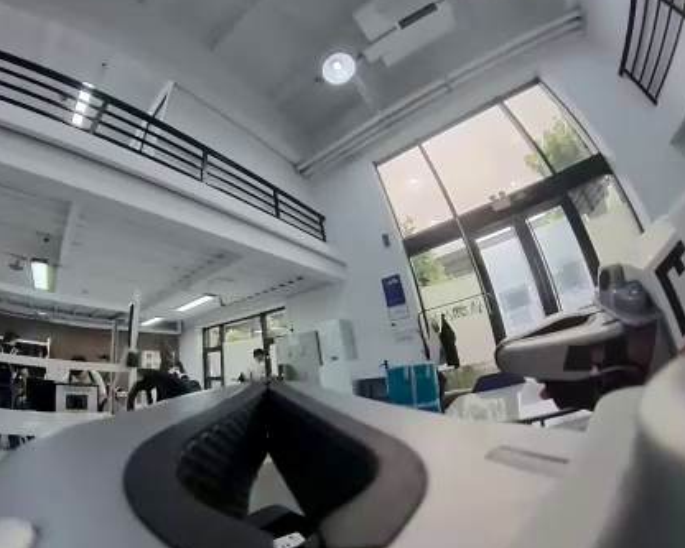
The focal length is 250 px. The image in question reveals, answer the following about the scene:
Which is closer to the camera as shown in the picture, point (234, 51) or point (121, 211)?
point (121, 211)

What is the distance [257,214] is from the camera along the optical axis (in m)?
2.72

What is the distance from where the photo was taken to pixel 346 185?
5.03 meters

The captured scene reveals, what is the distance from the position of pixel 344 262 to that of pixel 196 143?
3107mm

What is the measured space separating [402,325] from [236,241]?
285.3cm

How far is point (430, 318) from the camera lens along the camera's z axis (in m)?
3.95

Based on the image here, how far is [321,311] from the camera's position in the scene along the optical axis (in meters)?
4.64

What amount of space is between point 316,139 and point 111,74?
15.219 ft

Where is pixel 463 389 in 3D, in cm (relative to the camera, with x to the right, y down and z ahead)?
(186.0, 168.4, 359.1)

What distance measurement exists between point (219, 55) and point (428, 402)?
6206mm

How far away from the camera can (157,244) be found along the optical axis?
8.031ft

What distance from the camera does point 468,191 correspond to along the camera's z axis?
4.17 metres

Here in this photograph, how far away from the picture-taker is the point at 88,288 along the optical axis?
287.5cm

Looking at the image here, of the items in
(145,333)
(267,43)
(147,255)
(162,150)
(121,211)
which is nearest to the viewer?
(121,211)

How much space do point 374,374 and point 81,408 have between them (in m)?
3.89

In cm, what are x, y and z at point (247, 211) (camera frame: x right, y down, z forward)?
(-103.9, -71.3, 258.1)

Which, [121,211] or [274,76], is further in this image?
[274,76]

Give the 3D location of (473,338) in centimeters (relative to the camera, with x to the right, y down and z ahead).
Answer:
(197.7, 94.4, 369.8)

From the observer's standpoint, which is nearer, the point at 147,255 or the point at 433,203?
the point at 147,255

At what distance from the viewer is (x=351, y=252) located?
464.9 centimetres

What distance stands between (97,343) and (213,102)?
242.06 inches

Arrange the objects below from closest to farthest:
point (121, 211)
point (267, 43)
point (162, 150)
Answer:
1. point (121, 211)
2. point (162, 150)
3. point (267, 43)

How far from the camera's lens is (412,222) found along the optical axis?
174.94 inches
